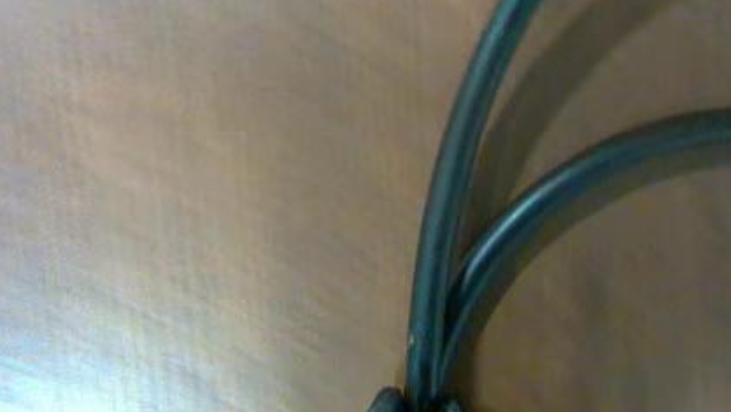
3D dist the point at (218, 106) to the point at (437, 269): 45 mm
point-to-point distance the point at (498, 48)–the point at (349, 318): 53 mm
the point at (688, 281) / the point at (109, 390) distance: 104 mm
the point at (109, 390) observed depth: 102 mm
